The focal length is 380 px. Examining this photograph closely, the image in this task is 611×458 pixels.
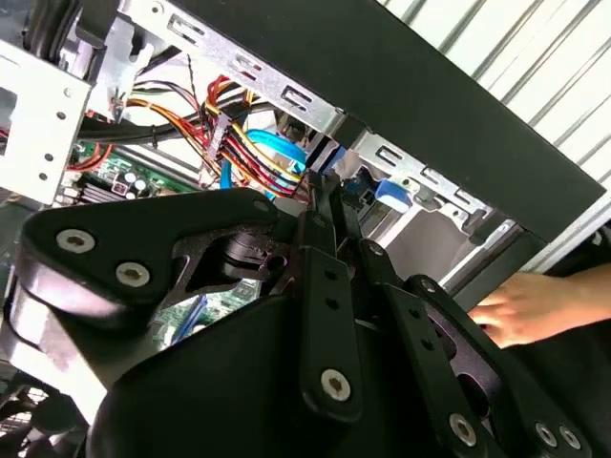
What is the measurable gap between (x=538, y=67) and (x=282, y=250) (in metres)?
0.322

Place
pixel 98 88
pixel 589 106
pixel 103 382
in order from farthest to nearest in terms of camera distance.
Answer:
pixel 589 106 > pixel 98 88 > pixel 103 382

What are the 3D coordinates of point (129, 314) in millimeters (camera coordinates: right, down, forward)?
(-30, 15, 65)

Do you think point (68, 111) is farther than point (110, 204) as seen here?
Yes

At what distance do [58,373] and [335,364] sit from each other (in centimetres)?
5.2

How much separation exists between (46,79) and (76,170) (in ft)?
0.536

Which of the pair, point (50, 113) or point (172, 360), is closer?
point (172, 360)

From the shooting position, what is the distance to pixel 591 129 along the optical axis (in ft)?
1.156

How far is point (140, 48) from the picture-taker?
0.225m

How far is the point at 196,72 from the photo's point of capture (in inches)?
11.28

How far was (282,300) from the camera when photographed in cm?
8.8

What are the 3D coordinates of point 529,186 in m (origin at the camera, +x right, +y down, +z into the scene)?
(0.104, -0.019, 0.173)

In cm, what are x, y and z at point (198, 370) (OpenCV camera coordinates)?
(-1.8, 2.4, 6.3)

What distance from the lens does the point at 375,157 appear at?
16.2cm

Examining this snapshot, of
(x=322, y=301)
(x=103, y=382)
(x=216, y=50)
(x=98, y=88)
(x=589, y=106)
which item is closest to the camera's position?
(x=103, y=382)

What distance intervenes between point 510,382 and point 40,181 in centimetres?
18.4

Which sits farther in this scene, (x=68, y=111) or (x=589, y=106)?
(x=589, y=106)

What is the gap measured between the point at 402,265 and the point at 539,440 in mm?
208

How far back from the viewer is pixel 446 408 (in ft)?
0.228

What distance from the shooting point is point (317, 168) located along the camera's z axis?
0.763 feet

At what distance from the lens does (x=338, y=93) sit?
142 millimetres

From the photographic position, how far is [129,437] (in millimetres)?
50
